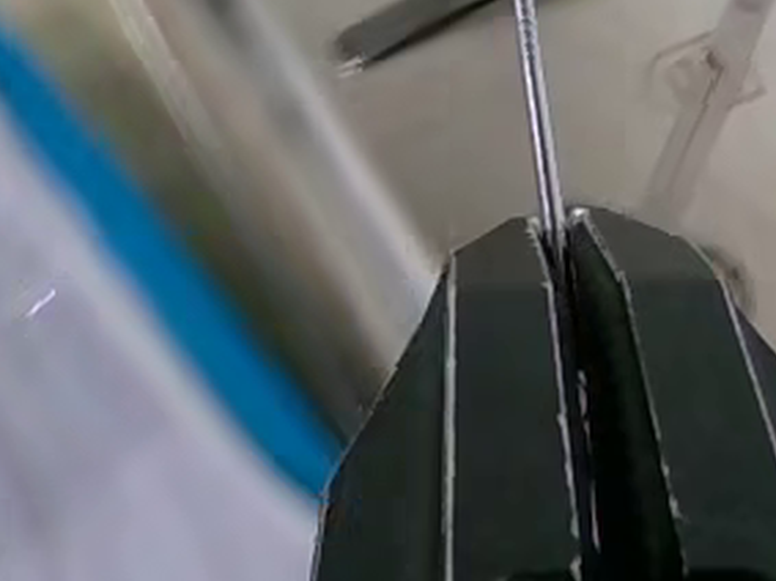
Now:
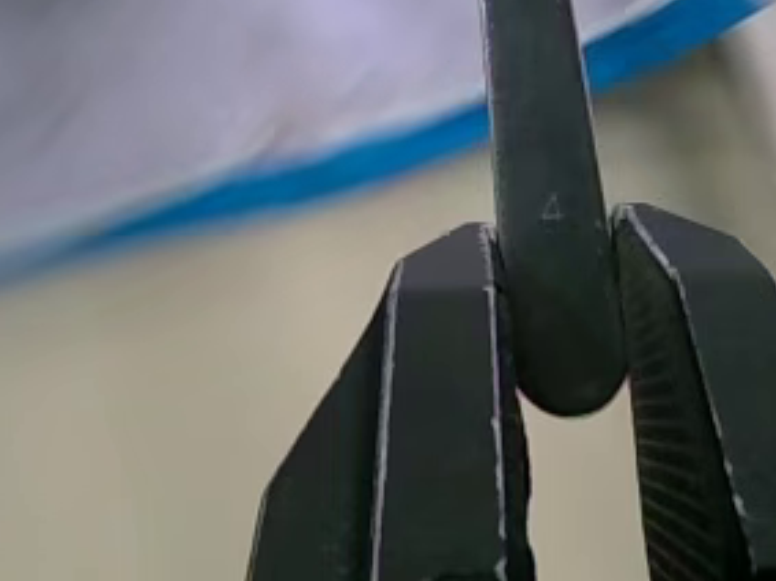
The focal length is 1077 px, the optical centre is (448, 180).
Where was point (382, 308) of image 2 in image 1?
on the gripper
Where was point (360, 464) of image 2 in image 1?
on the gripper
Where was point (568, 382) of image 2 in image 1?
on the gripper
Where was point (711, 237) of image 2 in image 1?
on the gripper
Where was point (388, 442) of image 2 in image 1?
on the gripper
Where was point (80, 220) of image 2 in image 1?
out of view
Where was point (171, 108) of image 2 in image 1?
out of view
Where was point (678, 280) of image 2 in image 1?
on the gripper
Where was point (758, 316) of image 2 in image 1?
on the gripper
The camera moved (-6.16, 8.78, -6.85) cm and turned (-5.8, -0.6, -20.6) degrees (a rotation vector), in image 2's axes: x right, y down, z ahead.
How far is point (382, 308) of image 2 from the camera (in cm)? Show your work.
In image 1: it moves with the camera, so can't triangulate
Estimated depth ~ 8.0 cm
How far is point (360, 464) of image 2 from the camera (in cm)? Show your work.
In image 1: it moves with the camera, so can't triangulate
Estimated depth ~ 6.7 cm
